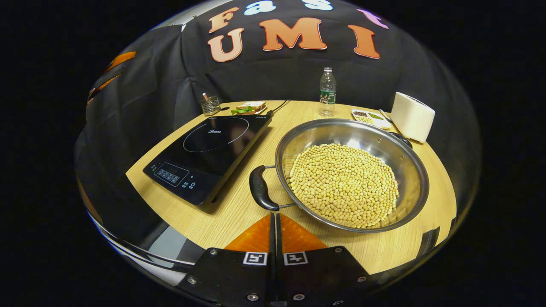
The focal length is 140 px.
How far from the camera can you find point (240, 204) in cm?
22.7

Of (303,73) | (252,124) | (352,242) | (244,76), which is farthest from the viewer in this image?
(244,76)

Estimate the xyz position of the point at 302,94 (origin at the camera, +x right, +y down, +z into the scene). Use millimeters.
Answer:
(167, -422, 719)

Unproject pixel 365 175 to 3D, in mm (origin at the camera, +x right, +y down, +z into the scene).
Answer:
(182, 42, 225)

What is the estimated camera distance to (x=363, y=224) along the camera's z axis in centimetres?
14.9

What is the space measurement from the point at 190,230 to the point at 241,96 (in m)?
0.903

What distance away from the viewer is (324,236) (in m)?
0.166

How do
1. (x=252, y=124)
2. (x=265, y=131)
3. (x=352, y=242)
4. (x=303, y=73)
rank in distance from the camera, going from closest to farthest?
1. (x=352, y=242)
2. (x=252, y=124)
3. (x=265, y=131)
4. (x=303, y=73)

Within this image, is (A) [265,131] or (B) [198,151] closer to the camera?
(B) [198,151]

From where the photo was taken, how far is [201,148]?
292 millimetres

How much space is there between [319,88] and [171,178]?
2.670ft

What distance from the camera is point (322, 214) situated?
0.181 m

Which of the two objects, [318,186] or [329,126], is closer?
[318,186]

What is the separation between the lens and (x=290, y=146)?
253 mm

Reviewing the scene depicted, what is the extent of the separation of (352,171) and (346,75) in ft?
2.217

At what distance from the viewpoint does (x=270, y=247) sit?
82 millimetres

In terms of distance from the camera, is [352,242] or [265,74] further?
[265,74]

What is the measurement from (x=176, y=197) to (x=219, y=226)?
142mm

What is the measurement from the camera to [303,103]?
675 millimetres

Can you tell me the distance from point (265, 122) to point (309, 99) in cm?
51.3

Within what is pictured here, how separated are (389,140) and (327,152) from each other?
15.7 cm

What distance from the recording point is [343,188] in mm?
214

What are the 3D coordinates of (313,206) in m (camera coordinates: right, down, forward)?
(0.061, 0.087, 0.195)
